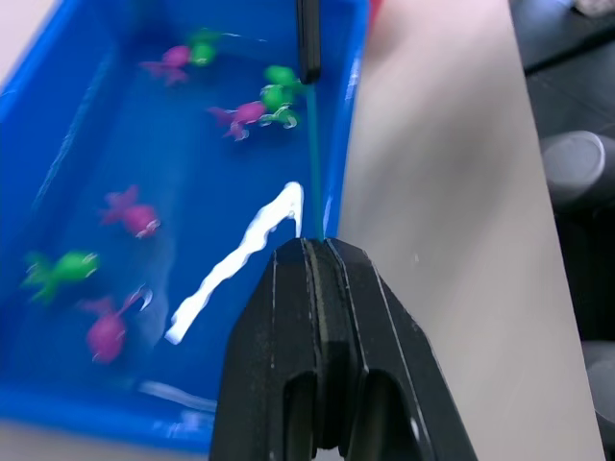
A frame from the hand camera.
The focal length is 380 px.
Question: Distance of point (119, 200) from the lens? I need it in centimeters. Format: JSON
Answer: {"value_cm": 22.7}

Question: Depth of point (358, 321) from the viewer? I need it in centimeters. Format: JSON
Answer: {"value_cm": 6.2}

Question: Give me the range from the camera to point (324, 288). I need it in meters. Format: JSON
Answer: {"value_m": 0.068}

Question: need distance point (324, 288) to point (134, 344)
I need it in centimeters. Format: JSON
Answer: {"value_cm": 16.5}

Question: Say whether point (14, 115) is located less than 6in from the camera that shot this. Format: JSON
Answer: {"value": false}

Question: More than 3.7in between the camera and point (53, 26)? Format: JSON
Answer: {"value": true}

